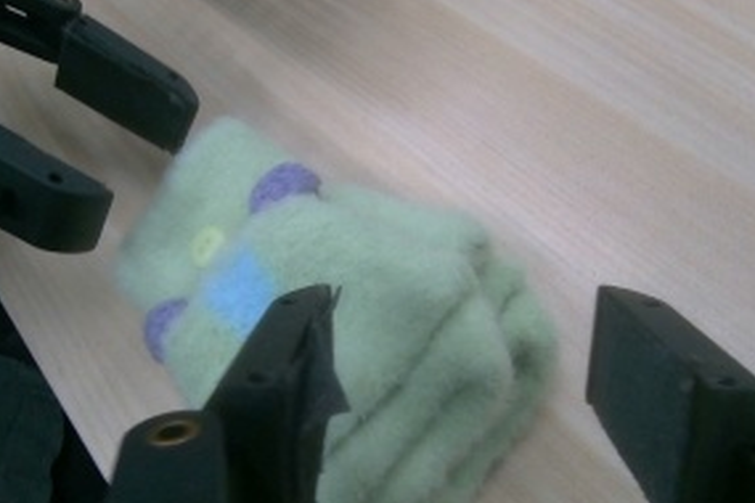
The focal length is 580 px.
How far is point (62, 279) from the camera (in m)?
0.205
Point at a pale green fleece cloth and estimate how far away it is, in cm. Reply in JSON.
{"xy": [252, 231], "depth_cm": 14.1}
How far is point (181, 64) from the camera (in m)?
0.227
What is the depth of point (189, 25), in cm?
23.4
